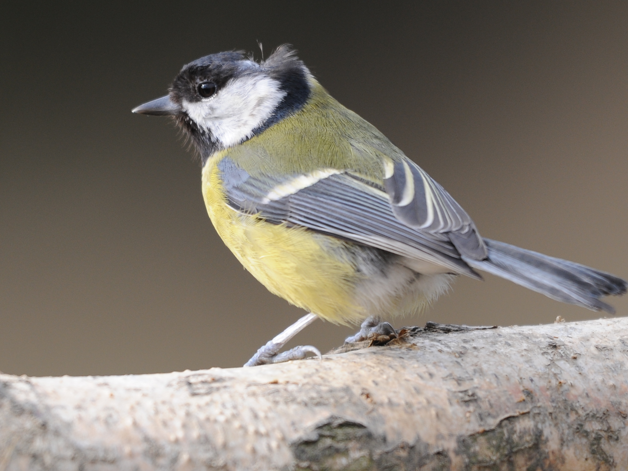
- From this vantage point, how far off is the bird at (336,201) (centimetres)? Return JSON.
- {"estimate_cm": 22.5}
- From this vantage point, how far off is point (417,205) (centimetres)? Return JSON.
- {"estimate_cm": 22.0}
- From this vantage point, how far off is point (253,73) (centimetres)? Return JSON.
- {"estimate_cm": 26.9}
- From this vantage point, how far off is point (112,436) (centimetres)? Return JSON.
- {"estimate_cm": 15.6}
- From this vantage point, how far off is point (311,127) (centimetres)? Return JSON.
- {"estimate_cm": 25.1}
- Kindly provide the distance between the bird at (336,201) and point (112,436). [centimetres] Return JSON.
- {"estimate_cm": 9.2}
